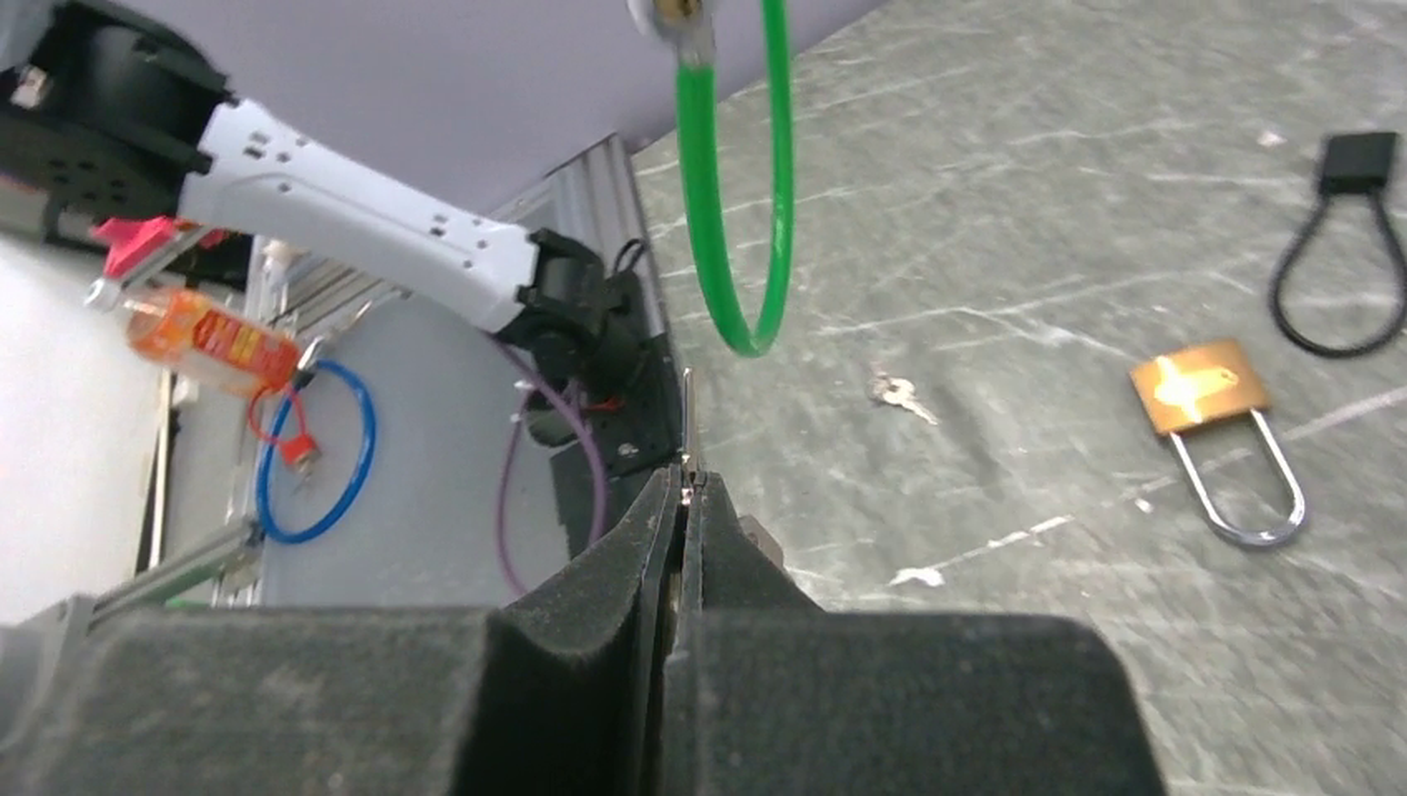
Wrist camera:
Q: How much does the small brass padlock @ 1198,385 measure along its longest side in mm?
A: 115
Q: Tell me the width of the small brass padlock @ 1198,385 in the real world. (Unit: mm)
A: 51
Q: Need the closer of the key @ 891,388 and the small brass padlock @ 1198,385 to the camera.
A: small brass padlock
